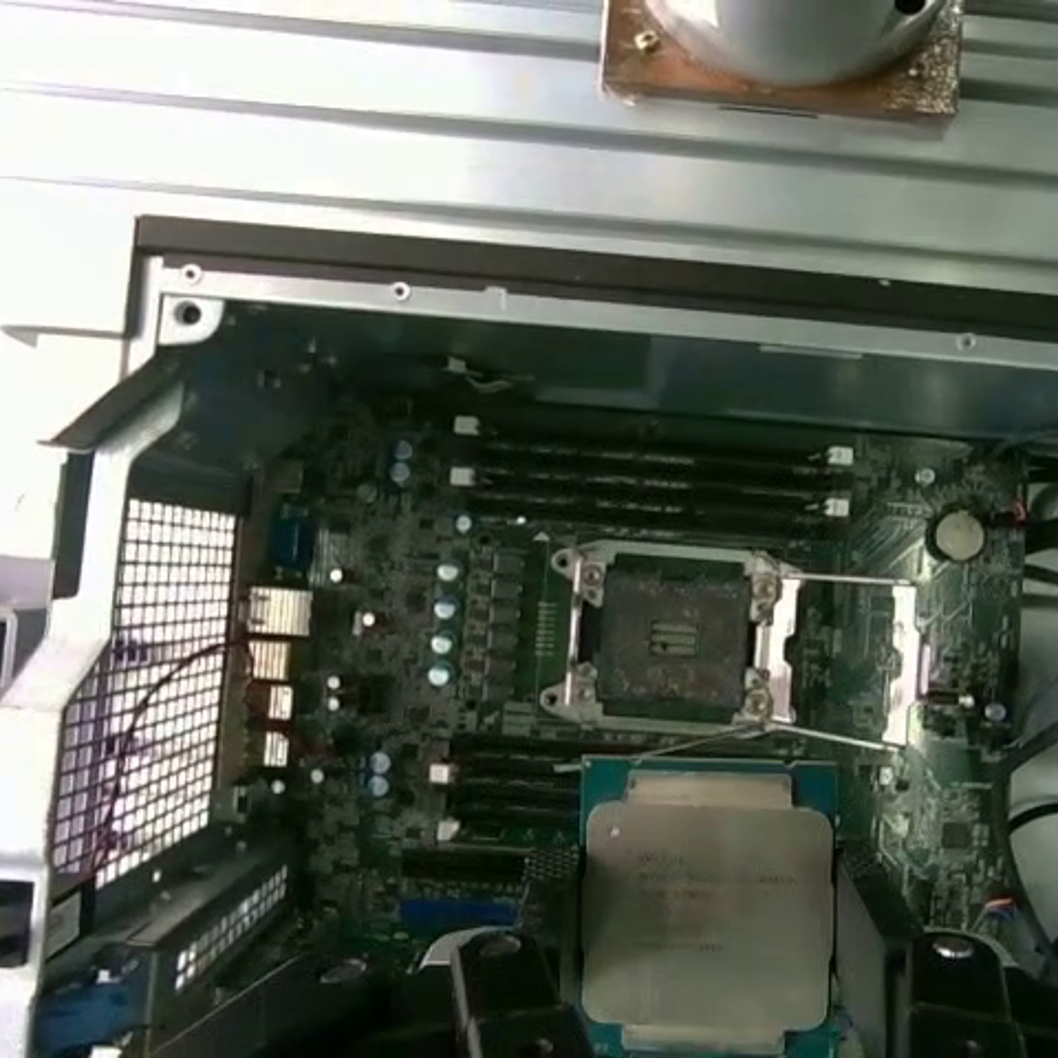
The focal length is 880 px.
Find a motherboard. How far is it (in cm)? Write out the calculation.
Position in the image: (549, 585)
Edge pixels: (294, 655), (1006, 711)
Size in pixels = sqrt((1006 - 294)^2 + (711 - 655)^2) = 714 px
True size ≈ 28.5 cm
Distance = focal length * true size / size in pixels = 880 * 28.5 / 714 = 35.1 cm
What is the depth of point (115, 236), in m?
0.205
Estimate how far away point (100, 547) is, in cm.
21.8
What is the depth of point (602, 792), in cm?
15.3
